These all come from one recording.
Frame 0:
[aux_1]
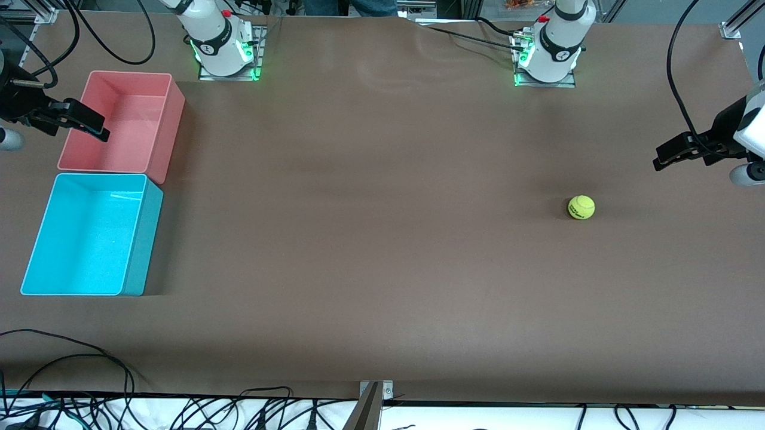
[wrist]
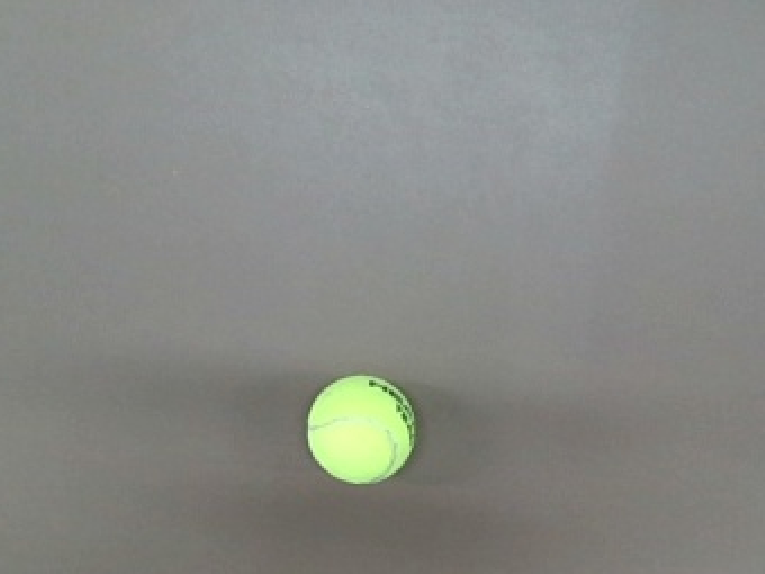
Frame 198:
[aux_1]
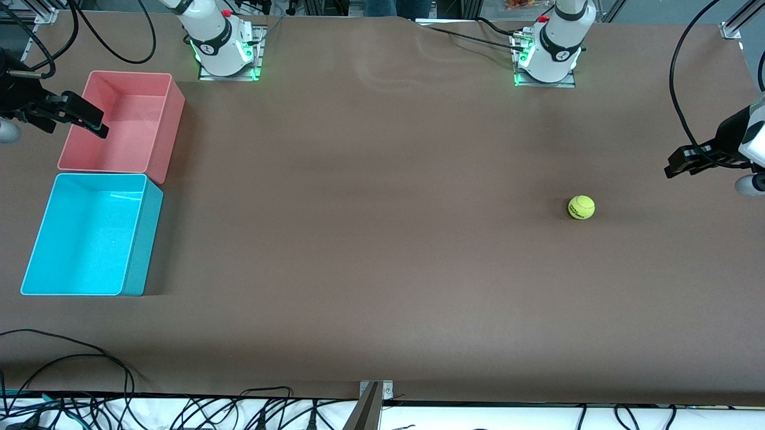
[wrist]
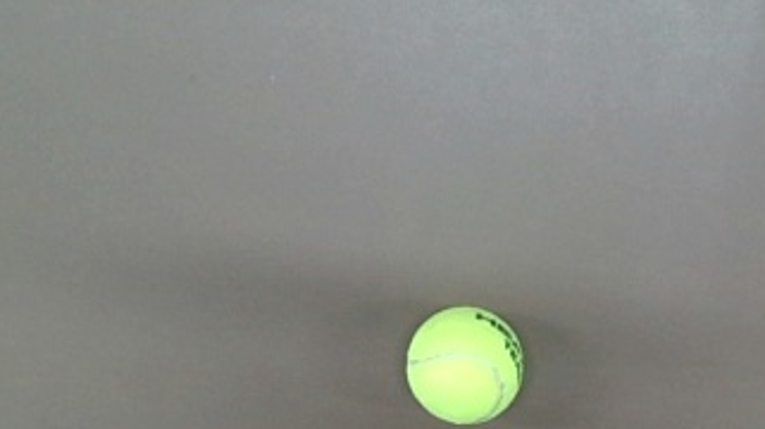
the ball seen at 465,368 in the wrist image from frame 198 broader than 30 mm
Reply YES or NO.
YES
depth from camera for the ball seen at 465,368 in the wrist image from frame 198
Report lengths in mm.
481 mm
